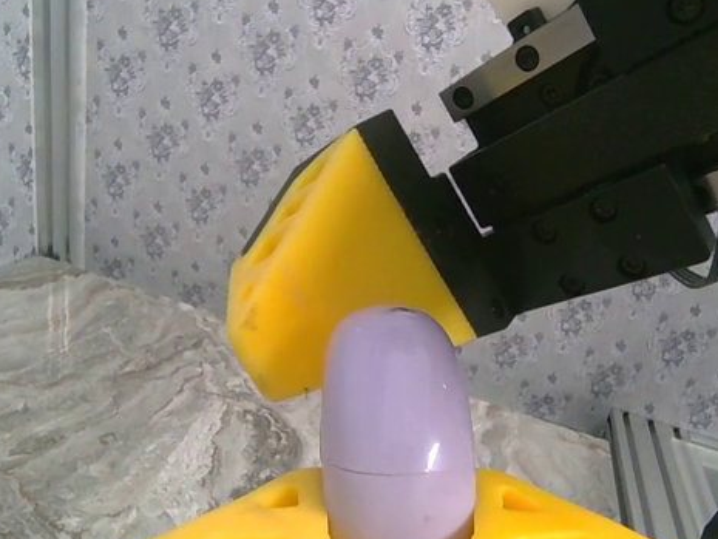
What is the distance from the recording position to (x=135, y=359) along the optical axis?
1.998 feet

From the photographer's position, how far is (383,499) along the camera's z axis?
7.0cm

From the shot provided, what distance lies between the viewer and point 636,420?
0.68m

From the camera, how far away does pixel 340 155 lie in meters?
0.14

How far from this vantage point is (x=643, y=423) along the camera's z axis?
67.9 cm

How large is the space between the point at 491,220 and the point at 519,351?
58.1cm

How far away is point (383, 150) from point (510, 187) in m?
0.03

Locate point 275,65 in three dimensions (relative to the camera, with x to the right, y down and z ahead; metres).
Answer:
(-0.090, -0.222, 0.669)

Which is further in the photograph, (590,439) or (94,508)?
(590,439)

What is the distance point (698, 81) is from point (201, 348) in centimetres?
59.4

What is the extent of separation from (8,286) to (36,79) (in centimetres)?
24.0

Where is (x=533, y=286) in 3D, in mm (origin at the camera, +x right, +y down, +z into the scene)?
(45, 4, 153)

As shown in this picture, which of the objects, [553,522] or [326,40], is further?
[326,40]

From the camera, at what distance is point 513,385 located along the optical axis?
0.72 m

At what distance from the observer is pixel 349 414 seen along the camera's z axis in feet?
0.25

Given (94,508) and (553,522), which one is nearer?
(553,522)

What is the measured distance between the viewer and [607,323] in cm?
66.4

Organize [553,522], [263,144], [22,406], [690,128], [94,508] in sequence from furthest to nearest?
[263,144] → [22,406] → [94,508] → [690,128] → [553,522]

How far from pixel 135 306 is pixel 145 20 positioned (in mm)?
320

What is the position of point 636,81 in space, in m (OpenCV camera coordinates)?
(0.056, -0.038, 0.120)

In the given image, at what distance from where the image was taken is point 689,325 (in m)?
0.64

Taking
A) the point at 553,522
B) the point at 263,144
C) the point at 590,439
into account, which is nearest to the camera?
the point at 553,522
